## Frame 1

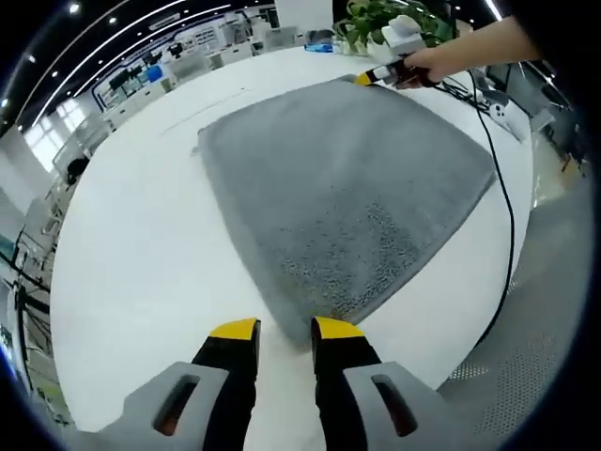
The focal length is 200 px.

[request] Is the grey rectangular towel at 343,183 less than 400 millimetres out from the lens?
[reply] yes
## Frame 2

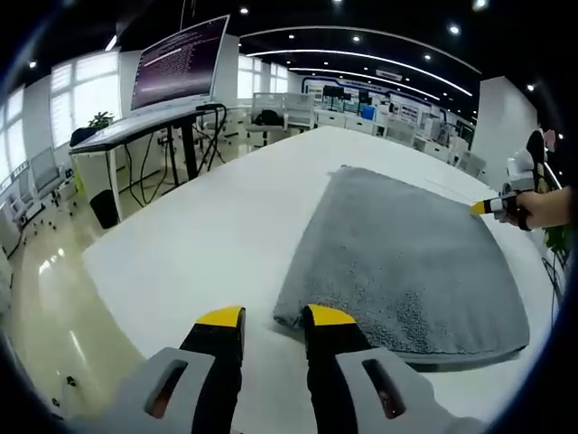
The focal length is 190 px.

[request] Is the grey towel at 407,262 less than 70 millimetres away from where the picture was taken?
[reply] no
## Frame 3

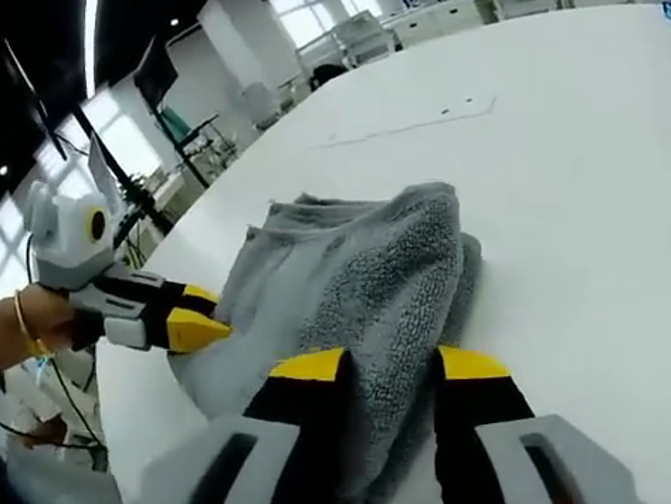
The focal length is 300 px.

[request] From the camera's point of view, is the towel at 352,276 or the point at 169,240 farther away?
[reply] the point at 169,240
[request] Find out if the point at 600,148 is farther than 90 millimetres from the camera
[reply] yes
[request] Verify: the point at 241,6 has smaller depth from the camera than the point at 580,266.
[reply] no
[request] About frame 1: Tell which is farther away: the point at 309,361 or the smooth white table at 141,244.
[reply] the smooth white table at 141,244
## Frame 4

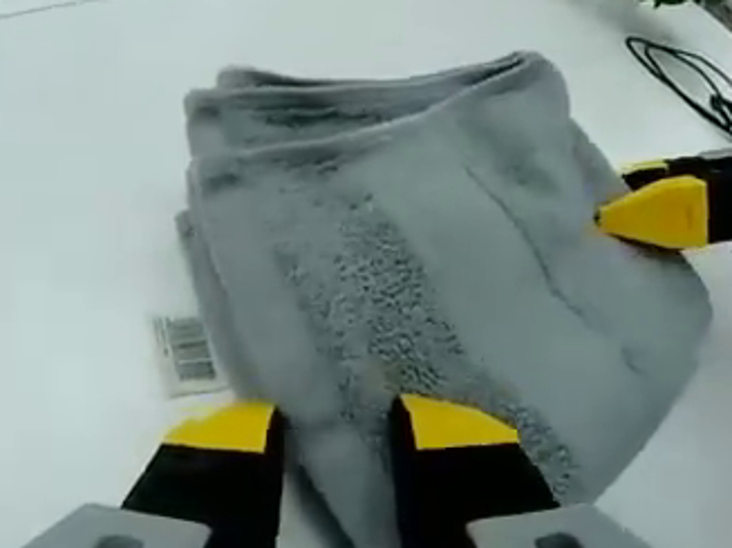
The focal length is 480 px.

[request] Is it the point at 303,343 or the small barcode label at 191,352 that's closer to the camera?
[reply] the point at 303,343
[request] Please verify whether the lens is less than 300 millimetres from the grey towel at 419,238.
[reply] yes
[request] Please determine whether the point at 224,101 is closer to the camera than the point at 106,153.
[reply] yes
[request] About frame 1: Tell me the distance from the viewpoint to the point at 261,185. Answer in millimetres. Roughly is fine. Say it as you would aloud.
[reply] two hundred one millimetres
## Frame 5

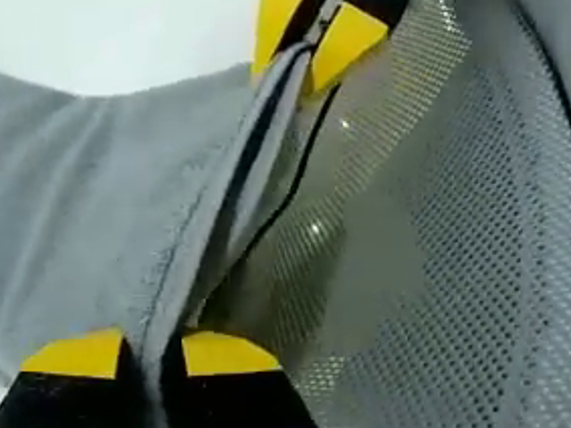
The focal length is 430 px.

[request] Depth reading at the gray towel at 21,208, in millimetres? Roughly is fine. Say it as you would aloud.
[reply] two hundred nineteen millimetres
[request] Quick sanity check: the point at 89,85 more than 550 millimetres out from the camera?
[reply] no
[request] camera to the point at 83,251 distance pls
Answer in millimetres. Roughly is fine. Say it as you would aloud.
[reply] two hundred twenty-one millimetres
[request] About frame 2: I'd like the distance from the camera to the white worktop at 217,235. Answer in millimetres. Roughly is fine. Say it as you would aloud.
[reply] one hundred ninety-two millimetres
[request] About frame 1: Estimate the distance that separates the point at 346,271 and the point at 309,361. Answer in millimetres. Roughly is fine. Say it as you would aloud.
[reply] seventy-two millimetres
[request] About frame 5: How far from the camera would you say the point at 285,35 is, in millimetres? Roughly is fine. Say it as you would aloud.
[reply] one hundred sixty-five millimetres
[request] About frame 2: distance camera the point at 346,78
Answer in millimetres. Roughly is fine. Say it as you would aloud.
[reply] five thousand eighty-three millimetres
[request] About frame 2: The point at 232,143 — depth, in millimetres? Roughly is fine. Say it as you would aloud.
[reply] three thousand five hundred forty-two millimetres
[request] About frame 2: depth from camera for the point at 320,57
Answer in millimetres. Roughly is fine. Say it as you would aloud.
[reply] four thousand four hundred eighty-one millimetres
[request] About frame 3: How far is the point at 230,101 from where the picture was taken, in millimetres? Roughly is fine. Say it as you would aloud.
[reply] four thousand five hundred thirteen millimetres
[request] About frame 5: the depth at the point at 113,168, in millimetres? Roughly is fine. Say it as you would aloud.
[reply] two hundred fifty-three millimetres
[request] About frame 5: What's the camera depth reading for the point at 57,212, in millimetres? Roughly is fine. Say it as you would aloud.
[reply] two hundred twenty-six millimetres
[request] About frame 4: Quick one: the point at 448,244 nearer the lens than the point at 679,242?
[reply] yes
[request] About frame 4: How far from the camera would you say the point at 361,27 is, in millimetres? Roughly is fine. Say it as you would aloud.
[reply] two hundred ninety-five millimetres
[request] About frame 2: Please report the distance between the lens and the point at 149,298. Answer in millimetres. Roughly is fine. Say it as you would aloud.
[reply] one hundred twenty millimetres
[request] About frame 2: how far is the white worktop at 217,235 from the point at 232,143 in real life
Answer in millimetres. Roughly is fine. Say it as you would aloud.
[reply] three thousand eight hundred fourteen millimetres
